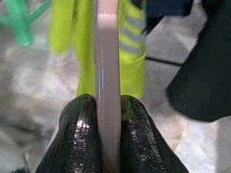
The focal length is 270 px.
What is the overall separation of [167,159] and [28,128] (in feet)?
2.926

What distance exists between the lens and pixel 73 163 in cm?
5.9

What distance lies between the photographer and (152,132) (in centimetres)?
7.0

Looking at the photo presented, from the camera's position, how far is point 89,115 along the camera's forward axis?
73 mm

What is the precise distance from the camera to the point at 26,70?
3.465 feet

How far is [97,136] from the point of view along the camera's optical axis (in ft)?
0.224

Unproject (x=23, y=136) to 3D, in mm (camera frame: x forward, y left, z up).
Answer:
(872, 314, -169)

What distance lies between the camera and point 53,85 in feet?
3.300

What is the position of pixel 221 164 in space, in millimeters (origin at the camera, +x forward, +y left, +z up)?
(872, -326, -242)

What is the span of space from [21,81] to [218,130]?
2.429 ft

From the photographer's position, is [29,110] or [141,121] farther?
[29,110]

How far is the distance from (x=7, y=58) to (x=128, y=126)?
3.744 feet

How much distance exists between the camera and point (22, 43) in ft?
3.773

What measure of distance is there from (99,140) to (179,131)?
0.898 metres

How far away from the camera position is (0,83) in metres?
1.014
